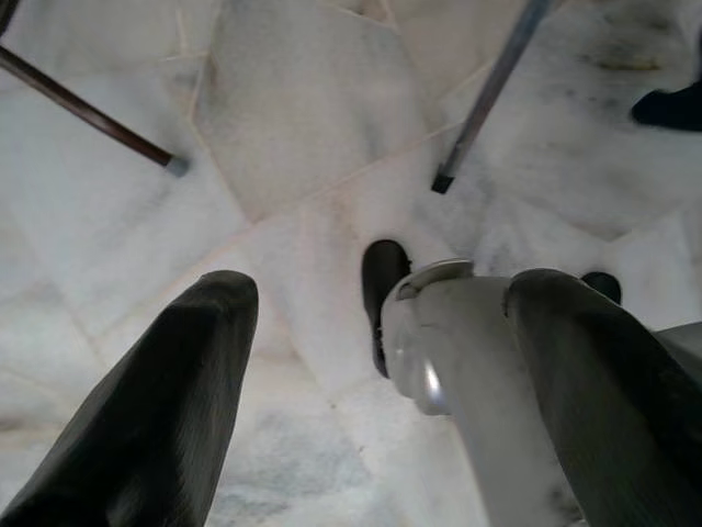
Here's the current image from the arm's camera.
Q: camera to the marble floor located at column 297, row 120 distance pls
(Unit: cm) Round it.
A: roughly 61 cm
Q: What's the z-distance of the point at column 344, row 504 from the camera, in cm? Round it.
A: roughly 65 cm
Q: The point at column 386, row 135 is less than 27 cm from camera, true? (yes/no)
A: no
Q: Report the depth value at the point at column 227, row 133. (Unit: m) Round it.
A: roughly 0.61 m
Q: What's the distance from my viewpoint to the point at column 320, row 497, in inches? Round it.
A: roughly 26 in
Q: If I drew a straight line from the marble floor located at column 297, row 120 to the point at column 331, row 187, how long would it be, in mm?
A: roughly 103 mm
